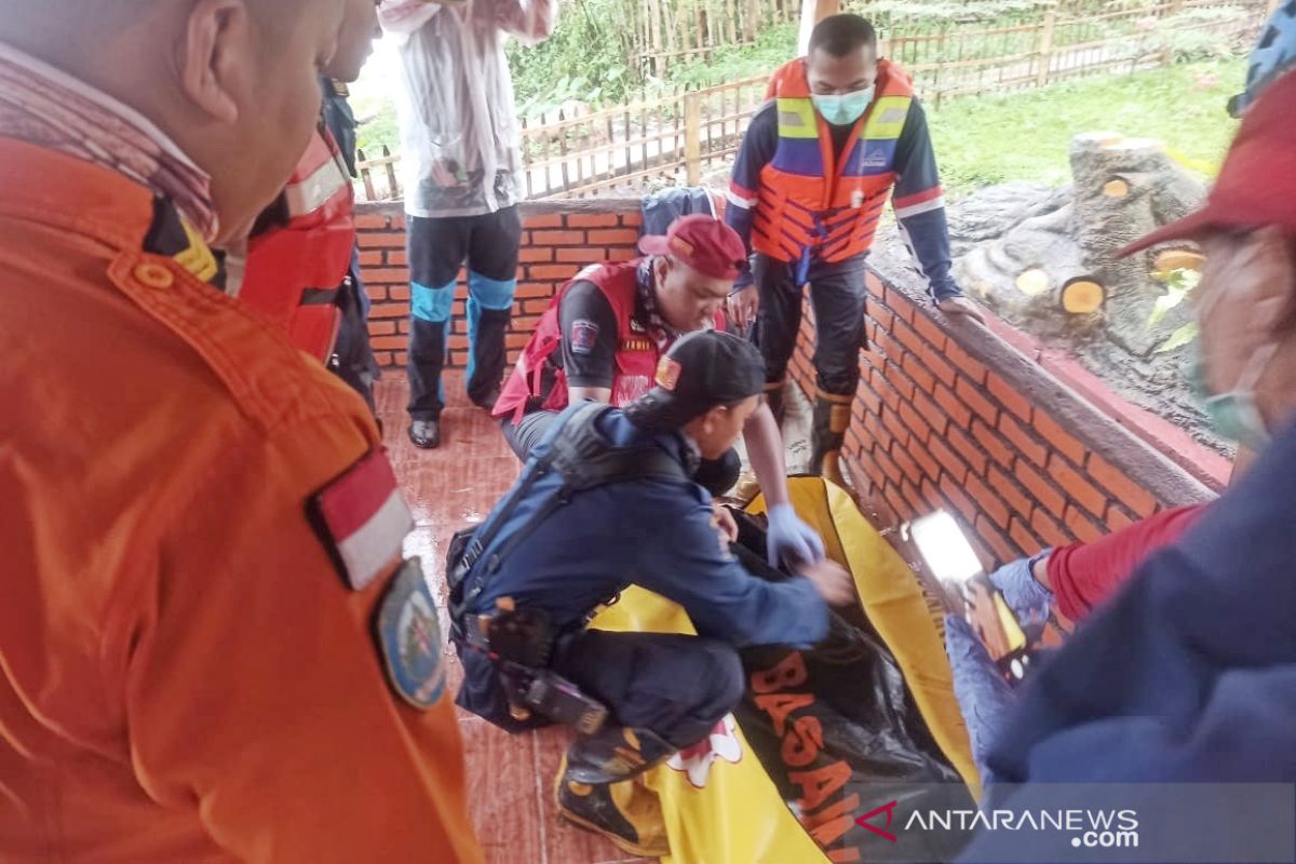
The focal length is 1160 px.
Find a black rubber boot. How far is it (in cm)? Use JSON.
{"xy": [828, 435], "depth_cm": 356.5}
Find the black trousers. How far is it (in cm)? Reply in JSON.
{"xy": [439, 300], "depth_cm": 355.5}
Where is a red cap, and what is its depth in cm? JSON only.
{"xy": [700, 246], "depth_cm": 277.4}
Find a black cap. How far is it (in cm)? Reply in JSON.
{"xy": [699, 380], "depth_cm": 220.7}
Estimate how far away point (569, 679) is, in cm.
232.6
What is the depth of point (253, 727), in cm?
107.9
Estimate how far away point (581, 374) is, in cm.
283.0
